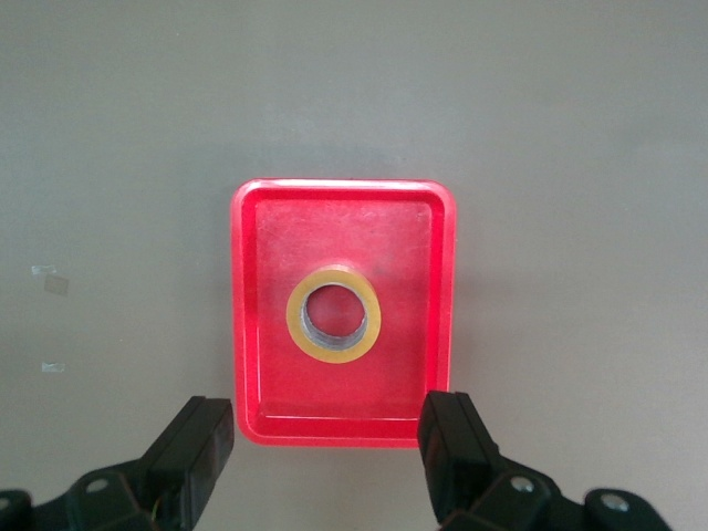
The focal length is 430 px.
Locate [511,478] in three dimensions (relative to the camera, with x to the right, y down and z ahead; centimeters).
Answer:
(4.6, 6.2, 12.5)

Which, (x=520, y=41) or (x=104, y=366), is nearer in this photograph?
(x=520, y=41)

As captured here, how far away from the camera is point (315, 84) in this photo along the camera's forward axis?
1.680ft

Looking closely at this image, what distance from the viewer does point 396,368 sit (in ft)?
1.816

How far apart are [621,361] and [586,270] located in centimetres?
12.9

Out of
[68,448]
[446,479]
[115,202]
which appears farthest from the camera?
[68,448]

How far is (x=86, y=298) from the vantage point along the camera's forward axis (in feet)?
1.808

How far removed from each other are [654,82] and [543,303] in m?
0.293

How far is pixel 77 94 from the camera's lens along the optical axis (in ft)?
1.701

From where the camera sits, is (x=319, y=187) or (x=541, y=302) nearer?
(x=319, y=187)

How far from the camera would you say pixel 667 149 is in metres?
0.513

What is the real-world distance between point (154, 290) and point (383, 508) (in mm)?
423

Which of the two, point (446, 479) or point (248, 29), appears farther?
point (248, 29)

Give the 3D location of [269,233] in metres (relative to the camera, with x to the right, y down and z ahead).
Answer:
(-0.109, -0.041, 0.533)

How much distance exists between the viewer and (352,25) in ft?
1.649

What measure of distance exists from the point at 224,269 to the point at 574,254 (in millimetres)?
441

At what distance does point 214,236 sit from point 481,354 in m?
0.373

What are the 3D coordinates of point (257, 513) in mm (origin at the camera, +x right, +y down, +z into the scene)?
(-137, 340, 586)

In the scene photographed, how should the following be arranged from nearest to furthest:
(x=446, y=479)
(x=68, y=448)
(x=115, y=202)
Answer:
1. (x=446, y=479)
2. (x=115, y=202)
3. (x=68, y=448)

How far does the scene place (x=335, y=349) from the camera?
0.508 meters

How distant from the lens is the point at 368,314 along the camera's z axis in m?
0.496

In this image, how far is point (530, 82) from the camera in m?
0.507

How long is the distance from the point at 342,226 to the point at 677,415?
1.650ft
